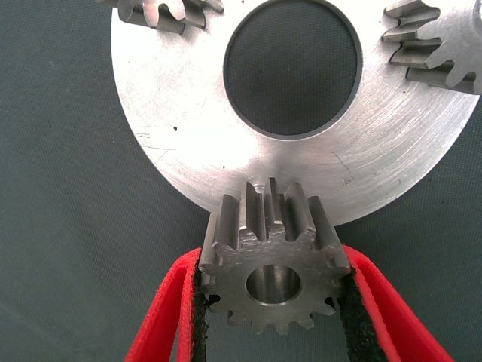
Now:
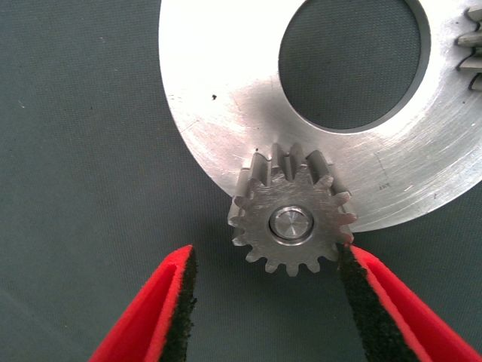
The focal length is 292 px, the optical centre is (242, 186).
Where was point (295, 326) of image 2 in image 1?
hidden
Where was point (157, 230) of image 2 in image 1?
[133, 236]
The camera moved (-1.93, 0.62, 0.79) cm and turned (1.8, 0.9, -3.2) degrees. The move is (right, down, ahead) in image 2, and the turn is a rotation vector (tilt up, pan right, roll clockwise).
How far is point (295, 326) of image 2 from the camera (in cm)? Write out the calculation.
Match in image 1: hidden, so can't triangulate
Depth by eye ~ 15.6 cm
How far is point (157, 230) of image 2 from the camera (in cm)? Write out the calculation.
Match in image 1: (133, 236)
Lens distortion: small
Corrected for the turn = (133, 236) rotated by (-1.8, -0.9, 3.2) degrees = (124, 239)
Disparity in x = 124 - 157 = -33 px
Pixels from centre = 124 - 242 = -118 px
Depth = (focal length * move right - pixels from centre * move ahead) / disparity = (292 * (-1.93) - (-118) * 0.79) / (-33) = (-563.56 - (-93.22)) / (-33) = -470.34 / (-33) = 14.3 cm
